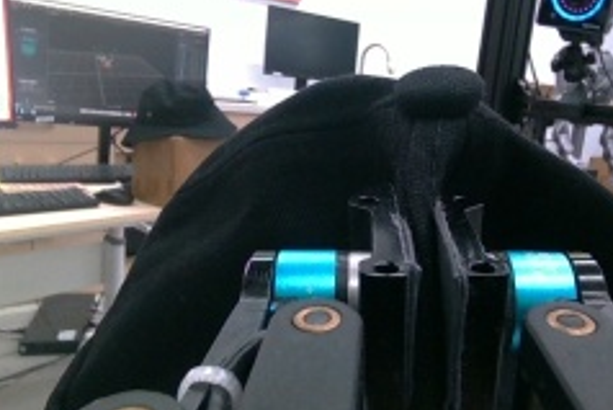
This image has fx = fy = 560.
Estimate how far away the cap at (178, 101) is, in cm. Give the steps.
Physical span: about 13.4 cm
Edge pixels: (177, 82), (180, 134)
Span in pixels = sqrt((180 - 177)^2 + (134 - 82)^2) = 52 px
Depth = focal length * physical span / span in pixels = 560 * 13.4 / 52 = 144.3 cm
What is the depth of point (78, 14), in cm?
151.1
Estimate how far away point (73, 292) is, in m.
2.262
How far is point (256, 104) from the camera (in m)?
2.916
